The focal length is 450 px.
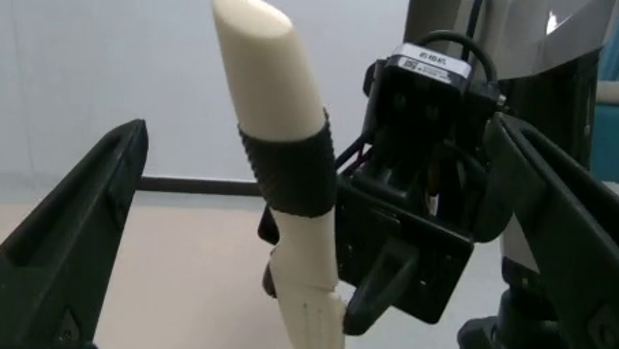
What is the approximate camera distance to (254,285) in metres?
0.712

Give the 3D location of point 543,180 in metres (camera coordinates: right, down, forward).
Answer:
(0.052, 0.001, 0.102)

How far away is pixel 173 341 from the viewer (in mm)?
577

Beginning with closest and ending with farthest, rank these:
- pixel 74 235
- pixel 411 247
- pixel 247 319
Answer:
pixel 74 235 → pixel 411 247 → pixel 247 319

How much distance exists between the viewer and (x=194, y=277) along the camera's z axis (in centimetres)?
70.7

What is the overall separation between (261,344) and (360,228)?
0.403m

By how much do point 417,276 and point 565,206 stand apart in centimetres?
16.0

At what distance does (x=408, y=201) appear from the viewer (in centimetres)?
24.7

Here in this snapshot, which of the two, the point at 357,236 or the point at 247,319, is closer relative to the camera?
the point at 357,236

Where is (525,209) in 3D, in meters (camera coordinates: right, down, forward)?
(0.052, 0.008, 0.109)

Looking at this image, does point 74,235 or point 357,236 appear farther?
point 357,236

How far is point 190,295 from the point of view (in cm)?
67.5

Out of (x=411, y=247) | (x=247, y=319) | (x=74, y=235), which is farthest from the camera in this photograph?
(x=247, y=319)

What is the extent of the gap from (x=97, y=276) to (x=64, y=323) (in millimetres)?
14

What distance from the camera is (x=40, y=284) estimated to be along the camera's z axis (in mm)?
73

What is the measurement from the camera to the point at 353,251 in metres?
0.255

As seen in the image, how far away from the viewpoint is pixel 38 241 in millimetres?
82

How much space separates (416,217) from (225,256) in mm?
581

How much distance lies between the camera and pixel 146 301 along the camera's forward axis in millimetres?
644

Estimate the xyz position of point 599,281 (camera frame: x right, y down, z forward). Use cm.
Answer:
(5.4, 2.0, 8.6)

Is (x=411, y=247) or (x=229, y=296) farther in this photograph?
(x=229, y=296)

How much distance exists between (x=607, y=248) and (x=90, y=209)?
10.0 cm

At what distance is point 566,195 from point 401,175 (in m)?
0.156
